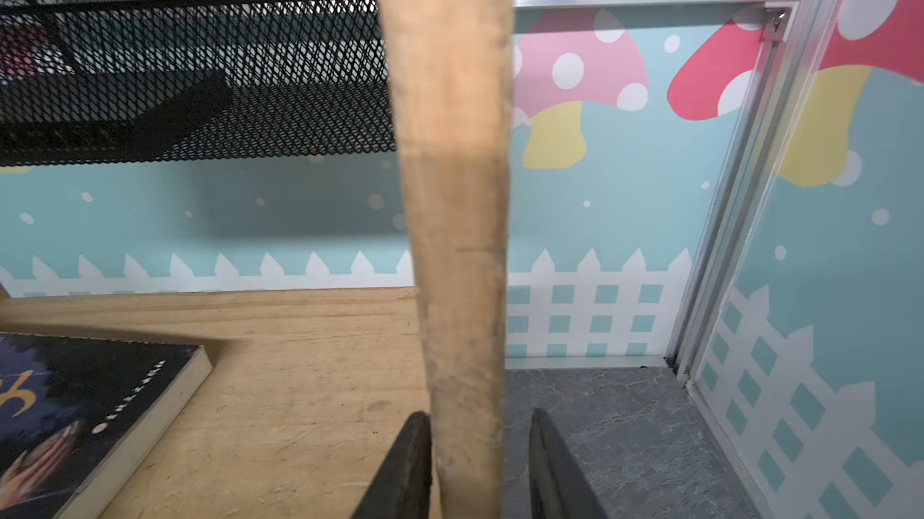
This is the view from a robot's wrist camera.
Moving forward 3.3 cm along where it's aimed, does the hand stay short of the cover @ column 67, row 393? yes
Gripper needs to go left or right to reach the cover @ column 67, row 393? left
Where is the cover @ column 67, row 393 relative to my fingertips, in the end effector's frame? 22.3 cm left, 7.2 cm down, 7.6 cm forward
